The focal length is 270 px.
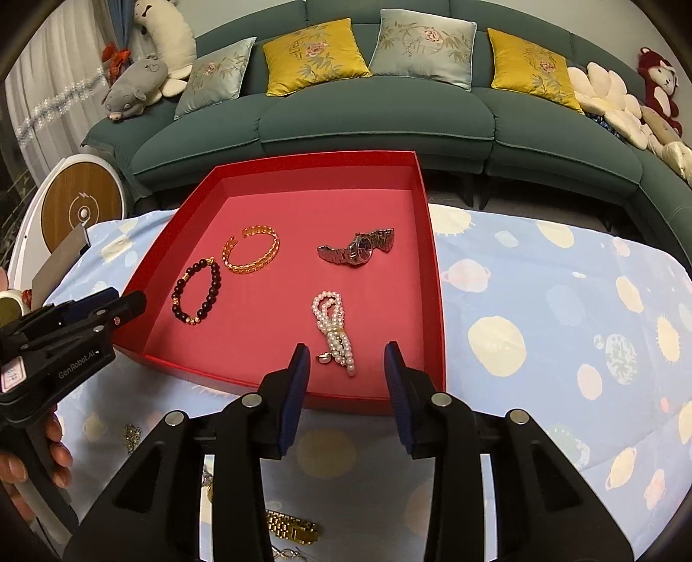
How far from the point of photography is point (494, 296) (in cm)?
18.3

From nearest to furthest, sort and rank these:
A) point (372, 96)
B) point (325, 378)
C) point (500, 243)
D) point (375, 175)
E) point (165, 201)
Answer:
point (325, 378) → point (500, 243) → point (375, 175) → point (372, 96) → point (165, 201)

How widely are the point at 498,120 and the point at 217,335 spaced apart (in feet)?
2.66

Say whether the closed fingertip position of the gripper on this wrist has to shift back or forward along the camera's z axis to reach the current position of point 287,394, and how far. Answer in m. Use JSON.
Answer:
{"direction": "back", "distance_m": 0.051}

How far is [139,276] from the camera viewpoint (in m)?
0.18

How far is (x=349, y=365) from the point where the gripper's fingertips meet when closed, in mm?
36

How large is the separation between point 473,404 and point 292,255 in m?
0.19

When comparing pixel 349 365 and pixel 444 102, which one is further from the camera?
pixel 444 102

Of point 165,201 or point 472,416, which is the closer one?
point 472,416

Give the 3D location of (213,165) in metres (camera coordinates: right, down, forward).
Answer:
(-0.459, -0.397, 0.776)

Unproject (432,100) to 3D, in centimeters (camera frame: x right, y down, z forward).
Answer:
(24.4, -51.0, 60.3)

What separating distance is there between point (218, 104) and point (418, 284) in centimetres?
117.6

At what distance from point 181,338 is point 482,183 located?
95.9cm

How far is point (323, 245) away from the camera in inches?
8.96

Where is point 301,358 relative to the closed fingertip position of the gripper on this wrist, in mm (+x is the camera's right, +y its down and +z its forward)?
(-19, -5, -26)

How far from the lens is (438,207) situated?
0.834 ft

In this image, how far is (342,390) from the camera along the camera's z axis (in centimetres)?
15.5

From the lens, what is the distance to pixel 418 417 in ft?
0.23

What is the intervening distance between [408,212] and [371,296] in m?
0.11

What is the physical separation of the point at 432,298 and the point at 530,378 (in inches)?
3.63

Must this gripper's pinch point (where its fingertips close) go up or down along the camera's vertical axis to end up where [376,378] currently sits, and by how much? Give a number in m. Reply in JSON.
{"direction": "down", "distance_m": 0.025}

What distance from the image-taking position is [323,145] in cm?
68.4

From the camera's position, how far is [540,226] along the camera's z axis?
22.6cm

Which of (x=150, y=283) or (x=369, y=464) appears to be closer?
(x=369, y=464)

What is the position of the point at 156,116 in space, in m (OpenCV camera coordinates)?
(-0.930, -0.804, 0.867)

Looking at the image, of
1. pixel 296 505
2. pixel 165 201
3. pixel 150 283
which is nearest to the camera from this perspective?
pixel 296 505

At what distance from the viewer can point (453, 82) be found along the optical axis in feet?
2.41
